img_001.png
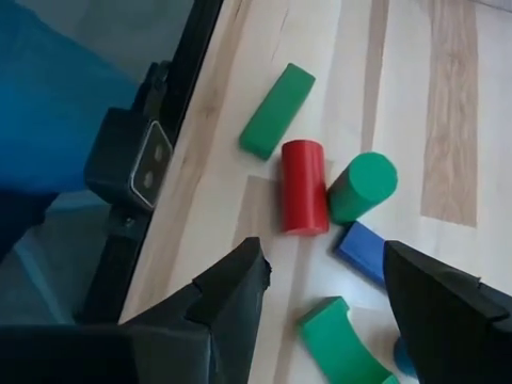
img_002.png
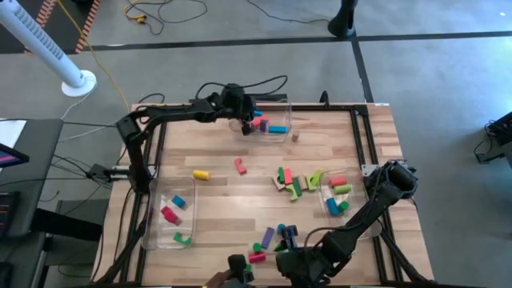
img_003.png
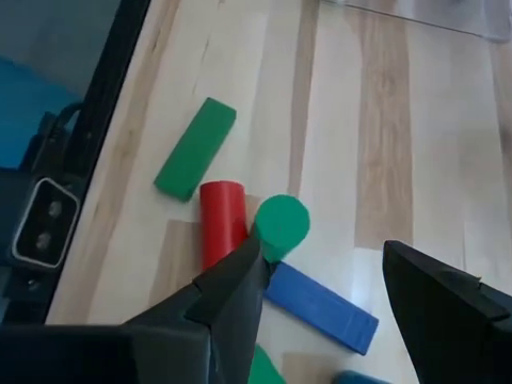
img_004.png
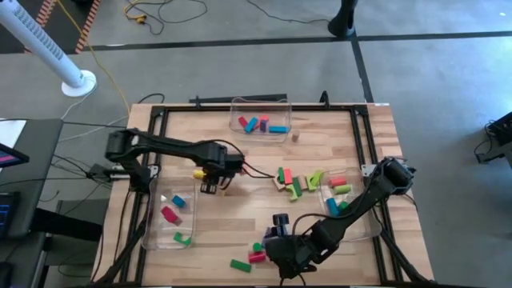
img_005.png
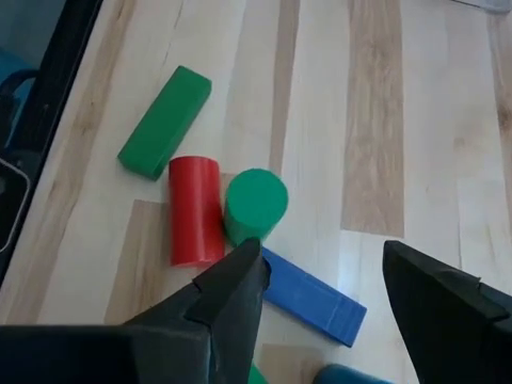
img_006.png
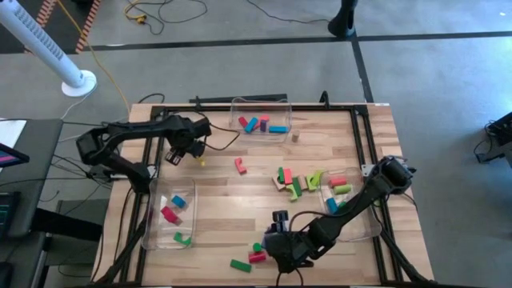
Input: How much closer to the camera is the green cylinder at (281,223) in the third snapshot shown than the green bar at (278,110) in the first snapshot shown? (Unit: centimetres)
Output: 6.5 cm
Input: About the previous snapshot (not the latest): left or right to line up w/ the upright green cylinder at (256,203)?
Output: left
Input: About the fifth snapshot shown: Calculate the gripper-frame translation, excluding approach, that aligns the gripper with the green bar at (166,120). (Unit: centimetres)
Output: 9.0 cm to the left; 2.2 cm up
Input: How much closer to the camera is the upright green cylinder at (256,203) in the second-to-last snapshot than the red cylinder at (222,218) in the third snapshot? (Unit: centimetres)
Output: 5.0 cm
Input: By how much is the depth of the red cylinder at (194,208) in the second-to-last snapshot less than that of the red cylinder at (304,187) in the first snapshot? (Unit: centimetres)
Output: 3.4 cm
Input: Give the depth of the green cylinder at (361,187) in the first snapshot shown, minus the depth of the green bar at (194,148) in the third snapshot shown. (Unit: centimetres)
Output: -4.5 cm
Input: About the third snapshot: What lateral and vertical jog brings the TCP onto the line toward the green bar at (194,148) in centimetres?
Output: 7.9 cm to the left; 0.1 cm up
